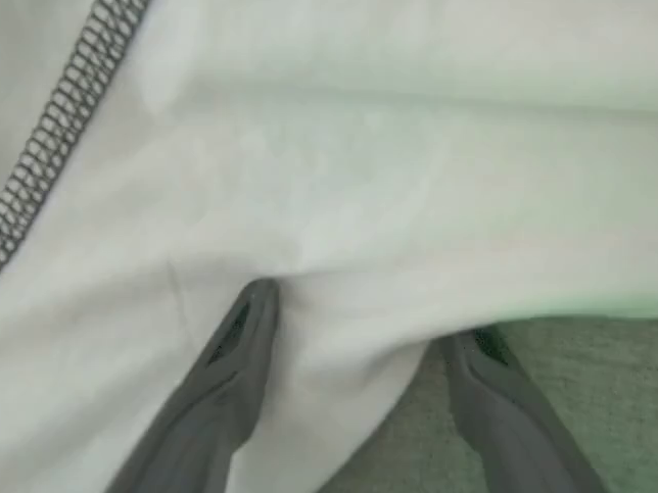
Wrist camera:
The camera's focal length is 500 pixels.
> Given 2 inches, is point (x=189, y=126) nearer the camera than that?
no
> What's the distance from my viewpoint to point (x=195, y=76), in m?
0.086 meters
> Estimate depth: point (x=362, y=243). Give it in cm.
8.8 centimeters
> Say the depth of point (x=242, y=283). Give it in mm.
93 millimeters
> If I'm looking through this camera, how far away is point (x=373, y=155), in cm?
8.9 centimeters
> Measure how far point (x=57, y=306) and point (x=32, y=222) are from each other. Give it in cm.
1.6 centimeters
